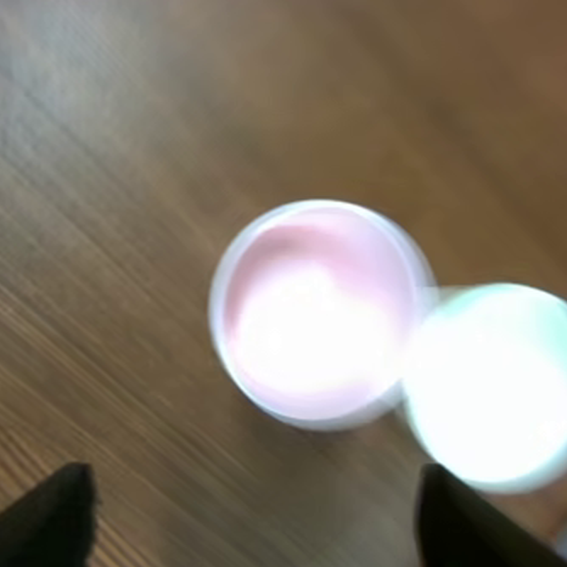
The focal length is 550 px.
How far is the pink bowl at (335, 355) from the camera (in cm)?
18.4
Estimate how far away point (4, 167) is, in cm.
24.0
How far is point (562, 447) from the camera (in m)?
0.21
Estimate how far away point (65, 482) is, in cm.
8.4
